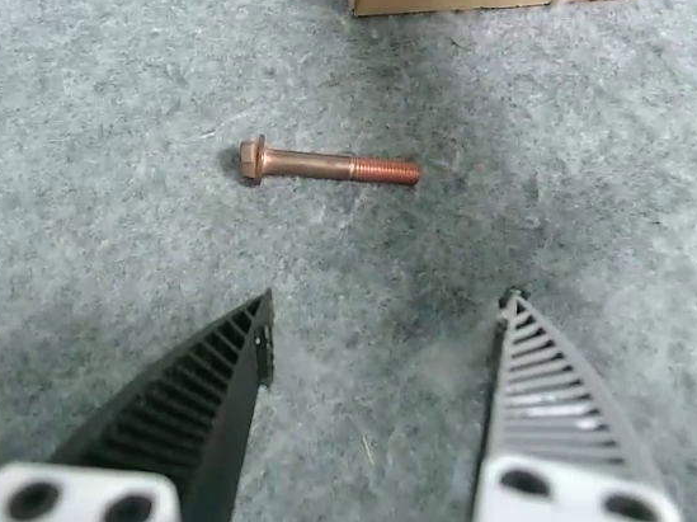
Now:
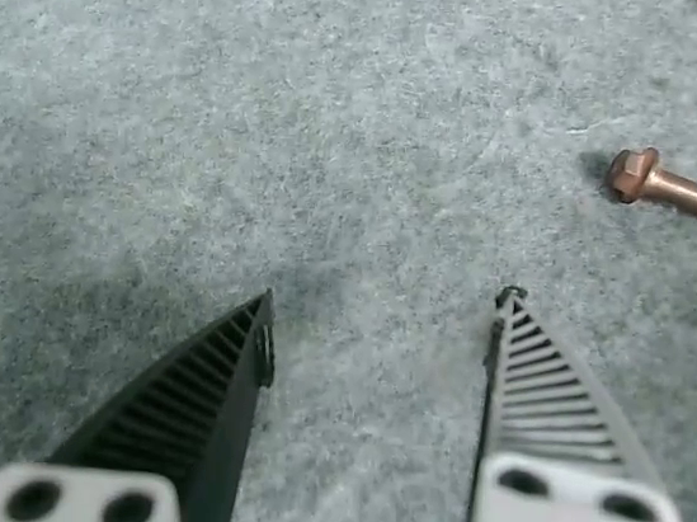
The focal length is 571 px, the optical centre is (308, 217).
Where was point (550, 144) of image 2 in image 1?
[191, 151]
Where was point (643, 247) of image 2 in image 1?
[278, 217]
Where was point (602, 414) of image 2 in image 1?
on the gripper
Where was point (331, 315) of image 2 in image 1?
[17, 375]
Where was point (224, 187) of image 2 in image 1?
out of view
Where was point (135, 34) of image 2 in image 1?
out of view
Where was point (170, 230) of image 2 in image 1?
out of view
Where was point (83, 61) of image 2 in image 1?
out of view
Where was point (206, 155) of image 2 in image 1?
out of view
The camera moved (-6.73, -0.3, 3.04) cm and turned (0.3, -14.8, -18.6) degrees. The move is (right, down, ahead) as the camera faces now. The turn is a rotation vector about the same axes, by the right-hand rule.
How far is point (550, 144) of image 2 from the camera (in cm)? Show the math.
In image 1: (191, 151)
Lens distortion: small
With the camera's turn undone = (191, 151) rotated by (-0.3, 14.8, 18.6) degrees = (364, 145)
Parallax in x = 364 - 550 = -186 px
Pixels from centre = 364 - 308 = 56 px
Depth = (focal length * move right - pixels from centre * move ahead) / parallax = (571 * (-6.73) - 56 * 3.04) / (-186) = (-3842.83 - 170.24) / (-186) = -4013.07 / (-186) = 21.6 cm
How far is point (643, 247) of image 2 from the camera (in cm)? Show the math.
In image 1: (278, 217)
Lens distortion: small
With the camera's turn undone = (278, 217) rotated by (-0.3, 14.8, 18.6) degrees = (426, 234)
Parallax in x = 426 - 643 = -217 px
Pixels from centre = 426 - 308 = 118 px
Depth = (focal length * move right - pixels from centre * move ahead) / parallax = (571 * (-6.73) - 118 * 3.04) / (-217) = (-3842.83 - 358.72) / (-217) = -4201.55 / (-217) = 19.4 cm
